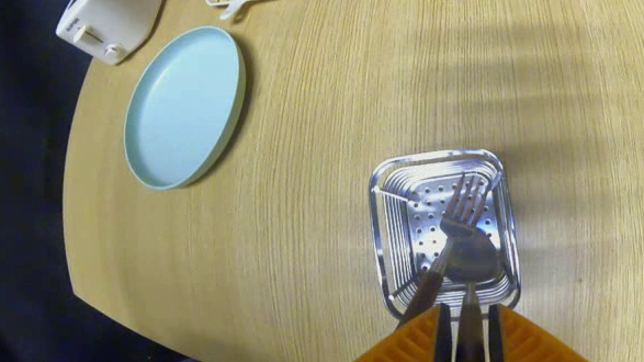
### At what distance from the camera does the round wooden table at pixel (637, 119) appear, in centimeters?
21.1 cm

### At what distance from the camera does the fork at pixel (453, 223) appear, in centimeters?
26.1 cm

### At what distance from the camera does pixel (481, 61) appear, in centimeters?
28.2 cm

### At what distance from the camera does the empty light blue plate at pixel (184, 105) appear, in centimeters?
42.7 cm

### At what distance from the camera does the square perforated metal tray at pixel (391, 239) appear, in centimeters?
28.6 cm

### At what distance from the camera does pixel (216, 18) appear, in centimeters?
45.5 cm

